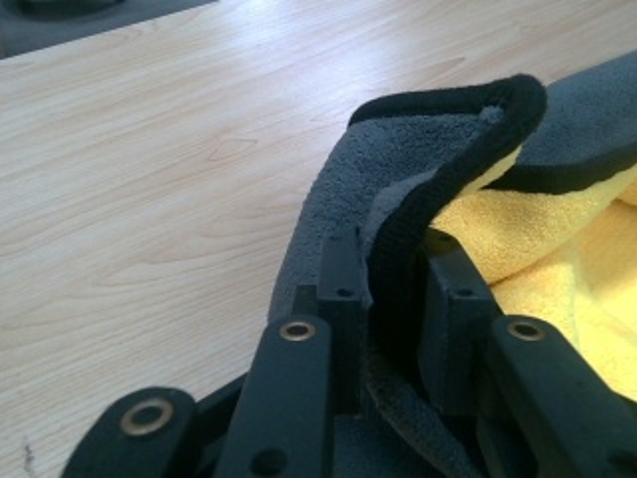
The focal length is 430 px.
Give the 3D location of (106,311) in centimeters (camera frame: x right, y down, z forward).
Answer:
(-9.5, 3.3, 19.9)

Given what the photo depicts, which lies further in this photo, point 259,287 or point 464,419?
point 259,287

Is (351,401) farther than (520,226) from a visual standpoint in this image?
No

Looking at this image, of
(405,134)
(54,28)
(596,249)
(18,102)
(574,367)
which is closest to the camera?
(574,367)

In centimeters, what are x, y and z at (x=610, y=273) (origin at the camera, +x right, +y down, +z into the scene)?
(13.6, 1.6, 19.3)

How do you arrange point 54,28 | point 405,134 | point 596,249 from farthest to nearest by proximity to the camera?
point 54,28 > point 596,249 > point 405,134

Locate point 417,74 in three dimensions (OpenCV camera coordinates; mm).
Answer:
(70, -117, 302)

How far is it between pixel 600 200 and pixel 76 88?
0.323 metres

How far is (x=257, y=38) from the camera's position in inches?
13.30

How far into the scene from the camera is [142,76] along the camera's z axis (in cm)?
31.1

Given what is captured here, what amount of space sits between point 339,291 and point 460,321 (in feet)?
0.075

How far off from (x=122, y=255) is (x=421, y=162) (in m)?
0.165

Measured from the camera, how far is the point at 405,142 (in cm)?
11.2

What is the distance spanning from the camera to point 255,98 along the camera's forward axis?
0.290m

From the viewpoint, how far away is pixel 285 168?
0.249m

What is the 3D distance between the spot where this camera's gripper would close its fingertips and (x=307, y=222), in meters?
0.029

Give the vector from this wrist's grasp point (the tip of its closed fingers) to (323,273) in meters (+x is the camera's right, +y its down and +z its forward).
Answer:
(-0.016, 0.001, -0.024)

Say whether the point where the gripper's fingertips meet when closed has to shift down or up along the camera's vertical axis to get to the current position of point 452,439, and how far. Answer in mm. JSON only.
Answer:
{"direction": "down", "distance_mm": 34}

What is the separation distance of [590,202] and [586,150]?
0.018m

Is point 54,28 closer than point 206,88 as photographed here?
No

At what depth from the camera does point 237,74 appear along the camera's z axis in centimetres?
30.8

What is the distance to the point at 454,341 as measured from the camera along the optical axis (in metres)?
0.077

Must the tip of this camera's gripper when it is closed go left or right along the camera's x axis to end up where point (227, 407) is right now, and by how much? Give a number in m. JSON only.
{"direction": "left", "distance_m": 0.031}

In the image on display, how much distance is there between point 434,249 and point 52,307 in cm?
18.2

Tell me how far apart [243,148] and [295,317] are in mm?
201

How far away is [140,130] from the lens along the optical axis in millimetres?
275

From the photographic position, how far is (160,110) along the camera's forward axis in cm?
28.7
